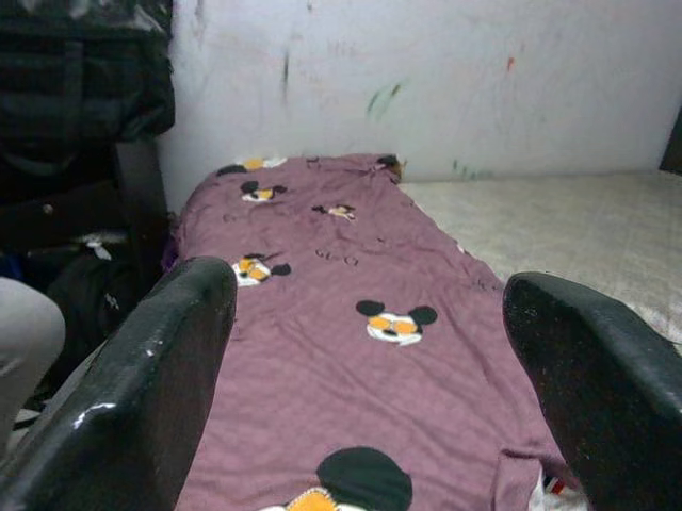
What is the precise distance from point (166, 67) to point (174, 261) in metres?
0.515

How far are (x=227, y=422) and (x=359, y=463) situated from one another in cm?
18.0

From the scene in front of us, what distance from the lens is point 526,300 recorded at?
9.1cm

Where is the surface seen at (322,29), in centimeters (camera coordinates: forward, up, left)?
(125.2, 65.7, 7.1)

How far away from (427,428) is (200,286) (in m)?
0.531

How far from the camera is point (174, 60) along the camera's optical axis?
1202 millimetres

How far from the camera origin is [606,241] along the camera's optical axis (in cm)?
111.9

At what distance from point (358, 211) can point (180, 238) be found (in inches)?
18.60

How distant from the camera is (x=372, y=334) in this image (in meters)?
0.723

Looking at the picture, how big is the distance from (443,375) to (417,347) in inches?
2.85

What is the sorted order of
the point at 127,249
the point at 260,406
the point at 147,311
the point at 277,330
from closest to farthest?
the point at 147,311
the point at 260,406
the point at 277,330
the point at 127,249

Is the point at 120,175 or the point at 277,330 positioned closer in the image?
the point at 277,330

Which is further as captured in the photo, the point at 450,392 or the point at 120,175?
the point at 120,175

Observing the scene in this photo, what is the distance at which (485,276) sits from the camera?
2.947 feet

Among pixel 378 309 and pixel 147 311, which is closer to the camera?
pixel 147 311

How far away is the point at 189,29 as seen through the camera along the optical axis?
3.868ft

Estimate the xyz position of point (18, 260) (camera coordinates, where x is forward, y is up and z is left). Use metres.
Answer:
(0.993, -0.013, 0.759)

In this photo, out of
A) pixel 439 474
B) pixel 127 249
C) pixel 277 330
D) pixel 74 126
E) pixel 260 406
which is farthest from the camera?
pixel 127 249

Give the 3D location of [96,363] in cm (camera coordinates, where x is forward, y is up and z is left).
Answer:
(6.1, -1.5, 3.5)

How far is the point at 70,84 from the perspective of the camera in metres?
0.849

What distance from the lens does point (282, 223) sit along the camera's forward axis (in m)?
1.074

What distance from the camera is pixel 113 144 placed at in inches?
36.46

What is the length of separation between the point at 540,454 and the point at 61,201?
1030mm
